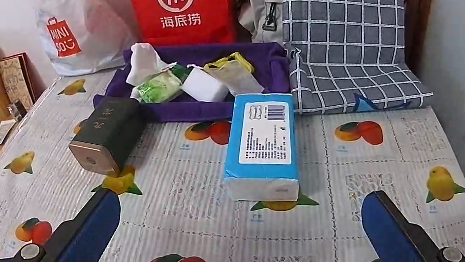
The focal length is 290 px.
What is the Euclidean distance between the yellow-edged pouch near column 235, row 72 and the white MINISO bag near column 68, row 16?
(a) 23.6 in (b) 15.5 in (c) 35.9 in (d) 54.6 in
(b)
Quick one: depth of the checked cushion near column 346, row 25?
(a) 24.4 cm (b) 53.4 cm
(b)
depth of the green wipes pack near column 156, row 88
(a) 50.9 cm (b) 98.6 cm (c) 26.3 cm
(a)
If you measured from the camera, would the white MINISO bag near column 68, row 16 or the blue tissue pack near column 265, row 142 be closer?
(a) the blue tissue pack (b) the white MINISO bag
(a)
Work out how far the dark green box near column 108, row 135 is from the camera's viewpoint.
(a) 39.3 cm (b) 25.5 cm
(a)
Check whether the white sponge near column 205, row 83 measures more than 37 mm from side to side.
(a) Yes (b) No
(a)
